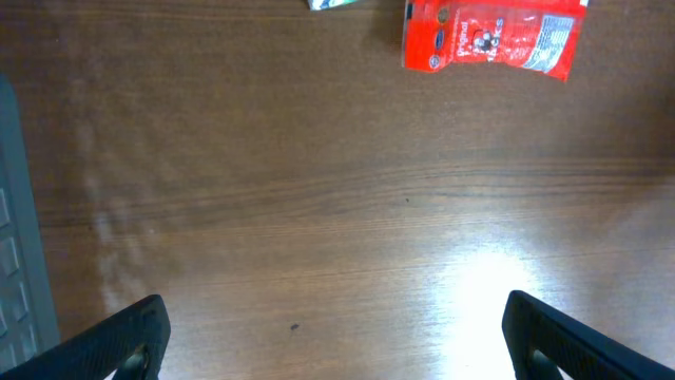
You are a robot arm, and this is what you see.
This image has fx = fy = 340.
**Before approaching the red pouch, how far must I move horizontally and vertically to be lined up? Use a full sentence.**
Aligning the claw with the red pouch in the end effector's frame takes 143 mm right and 66 mm up.

**How far forward of the tool tip is the red pouch, along the tool axis? Use a full sentence.**
The fingertips would come level with the red pouch after a forward move of 220 mm.

